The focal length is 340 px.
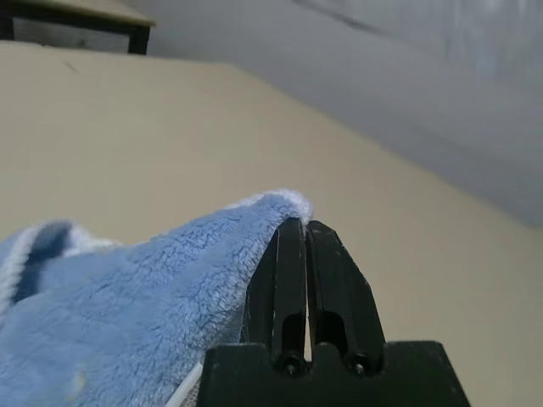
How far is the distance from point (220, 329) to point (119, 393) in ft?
0.130

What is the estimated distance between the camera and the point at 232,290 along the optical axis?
12.5 centimetres

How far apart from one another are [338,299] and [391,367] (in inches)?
0.91

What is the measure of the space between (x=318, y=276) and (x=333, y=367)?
0.031m

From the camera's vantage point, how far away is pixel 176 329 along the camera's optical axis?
0.402 ft

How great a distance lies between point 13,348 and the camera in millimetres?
135

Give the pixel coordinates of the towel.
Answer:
(127, 304)

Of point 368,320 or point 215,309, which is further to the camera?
point 215,309

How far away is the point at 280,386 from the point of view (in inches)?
2.41

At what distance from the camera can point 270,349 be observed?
0.238ft

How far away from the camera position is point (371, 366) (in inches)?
2.71

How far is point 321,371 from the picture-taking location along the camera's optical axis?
0.208 ft

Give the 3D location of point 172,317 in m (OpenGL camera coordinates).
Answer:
(-0.036, -0.043, -0.125)

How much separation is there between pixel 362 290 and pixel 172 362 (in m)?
0.073

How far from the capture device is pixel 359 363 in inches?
2.76

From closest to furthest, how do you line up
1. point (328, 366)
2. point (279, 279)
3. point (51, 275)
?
point (328, 366) < point (279, 279) < point (51, 275)

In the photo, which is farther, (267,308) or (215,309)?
(215,309)

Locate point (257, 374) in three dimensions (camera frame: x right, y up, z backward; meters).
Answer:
(-0.002, -0.033, -0.063)
